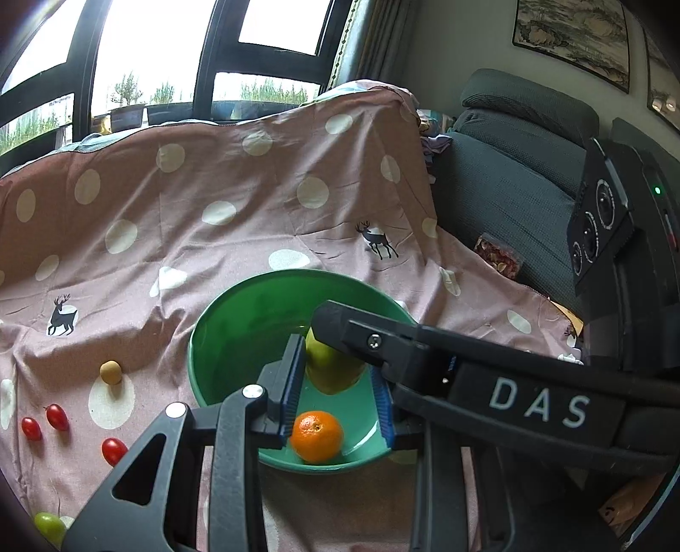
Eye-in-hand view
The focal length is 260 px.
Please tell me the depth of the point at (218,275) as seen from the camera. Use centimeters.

Approximately 35.2 cm.

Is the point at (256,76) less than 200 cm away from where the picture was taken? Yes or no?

Yes.

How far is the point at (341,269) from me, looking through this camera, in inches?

Approximately 17.0 in.

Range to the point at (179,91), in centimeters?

Approximately 76.7 cm.

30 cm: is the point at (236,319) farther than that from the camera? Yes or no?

No.

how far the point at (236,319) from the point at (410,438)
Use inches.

Approximately 8.7 in.

